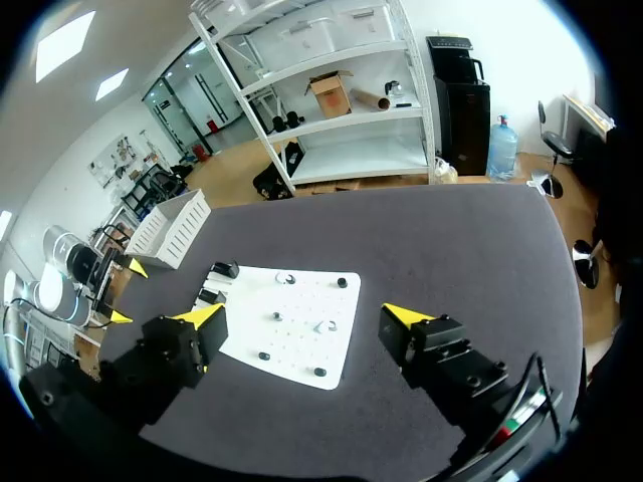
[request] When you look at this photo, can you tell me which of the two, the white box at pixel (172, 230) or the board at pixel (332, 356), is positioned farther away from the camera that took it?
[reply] the white box
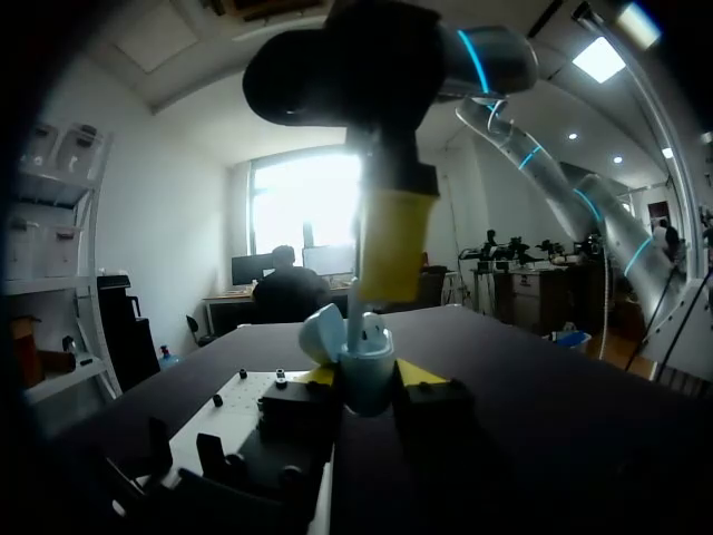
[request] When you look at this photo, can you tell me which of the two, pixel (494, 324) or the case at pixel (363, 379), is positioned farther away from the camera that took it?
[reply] pixel (494, 324)
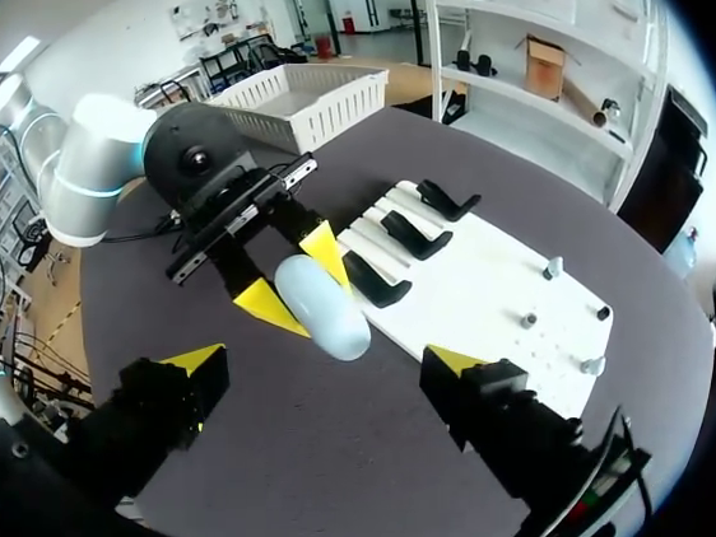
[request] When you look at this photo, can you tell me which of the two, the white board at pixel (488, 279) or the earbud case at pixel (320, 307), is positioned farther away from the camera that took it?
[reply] the white board
